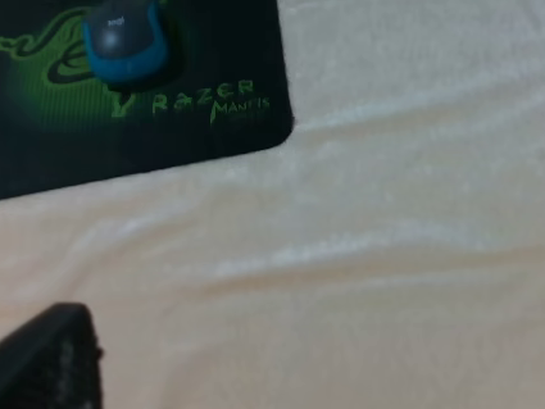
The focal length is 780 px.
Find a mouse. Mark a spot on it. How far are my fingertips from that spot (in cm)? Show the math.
Where the fingertips would meet: at (386, 350), depth ~ 12.0 cm
Mouse: at (125, 37), depth ~ 54.0 cm
Forward = object depth - fingertip depth = 54.0 - 12.0 = 42.0 cm
Right of the fingertips ~ -17.1 cm
Down from the fingertips ~ -11.1 cm
Straight-line distance = sqrt(forward**2 + right**2 + down**2) = sqrt(42.0**2 + (-17.1)**2 + (-11.1)**2) = 46.7 cm
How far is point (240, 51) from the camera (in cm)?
57.2
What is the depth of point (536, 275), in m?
0.42
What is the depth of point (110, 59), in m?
0.54
